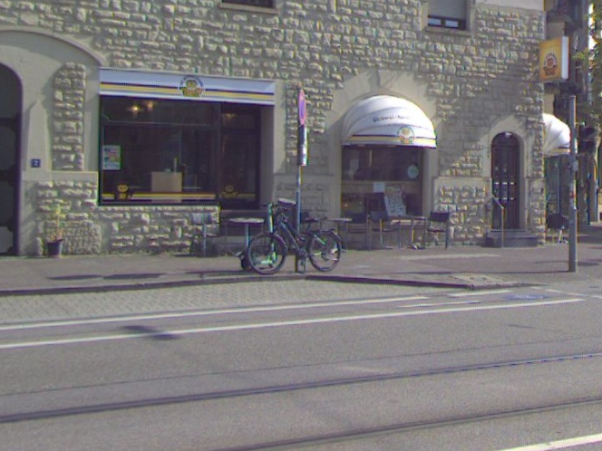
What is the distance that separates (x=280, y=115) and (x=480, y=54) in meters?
5.48

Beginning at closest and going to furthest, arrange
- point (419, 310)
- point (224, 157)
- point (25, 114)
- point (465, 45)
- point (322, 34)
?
point (419, 310) < point (25, 114) < point (322, 34) < point (465, 45) < point (224, 157)

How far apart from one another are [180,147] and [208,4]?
301 inches

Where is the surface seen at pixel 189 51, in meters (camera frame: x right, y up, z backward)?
(-2.27, 3.51, -19.25)

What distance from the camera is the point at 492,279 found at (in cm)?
1524

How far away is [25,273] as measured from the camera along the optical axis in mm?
14835

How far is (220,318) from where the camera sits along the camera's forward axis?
35.4ft

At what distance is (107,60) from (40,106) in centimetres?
153

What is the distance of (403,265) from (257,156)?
5.87 metres

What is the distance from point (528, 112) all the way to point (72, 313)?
13931mm

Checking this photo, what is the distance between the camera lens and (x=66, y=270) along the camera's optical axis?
15.3 m

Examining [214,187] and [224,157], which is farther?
[224,157]

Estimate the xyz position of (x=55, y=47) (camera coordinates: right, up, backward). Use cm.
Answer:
(-462, 335, -1834)

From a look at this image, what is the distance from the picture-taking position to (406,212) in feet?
67.9

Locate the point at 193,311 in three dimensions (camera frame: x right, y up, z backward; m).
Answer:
(-1.31, -1.05, -11.99)

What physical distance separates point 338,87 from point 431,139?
2625 millimetres

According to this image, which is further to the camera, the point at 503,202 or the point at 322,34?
the point at 503,202

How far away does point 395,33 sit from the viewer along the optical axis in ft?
68.7

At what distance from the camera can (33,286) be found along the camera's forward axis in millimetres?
14267

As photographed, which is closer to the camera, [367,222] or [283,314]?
[283,314]

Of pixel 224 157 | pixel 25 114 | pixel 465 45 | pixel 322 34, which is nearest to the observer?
pixel 25 114

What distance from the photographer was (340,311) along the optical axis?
11.2m

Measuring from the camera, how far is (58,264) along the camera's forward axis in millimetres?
16100
